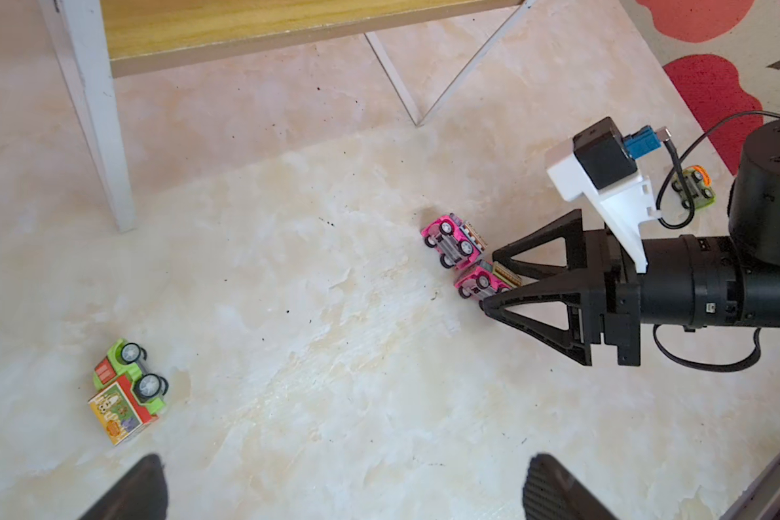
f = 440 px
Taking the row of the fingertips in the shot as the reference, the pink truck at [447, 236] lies above it.
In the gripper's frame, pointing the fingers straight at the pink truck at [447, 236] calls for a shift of 8 cm right and 9 cm down.
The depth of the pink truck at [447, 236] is 38 cm.
